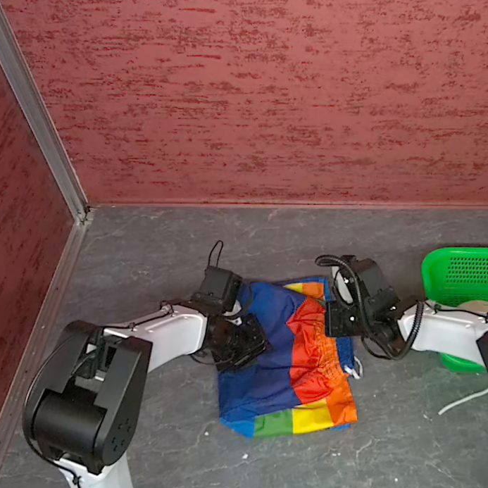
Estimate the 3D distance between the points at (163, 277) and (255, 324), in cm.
32.7
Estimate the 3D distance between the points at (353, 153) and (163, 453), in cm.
72.1
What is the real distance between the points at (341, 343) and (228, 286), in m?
0.27
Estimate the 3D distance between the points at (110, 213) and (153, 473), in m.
0.64
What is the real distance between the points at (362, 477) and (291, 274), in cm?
43.9
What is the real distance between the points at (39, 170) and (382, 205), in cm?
79.0
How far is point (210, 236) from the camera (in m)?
1.18
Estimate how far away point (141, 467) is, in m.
0.85
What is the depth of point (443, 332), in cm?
67.1
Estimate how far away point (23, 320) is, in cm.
103.8
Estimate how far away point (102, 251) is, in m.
1.16
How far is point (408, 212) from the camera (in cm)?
124.8
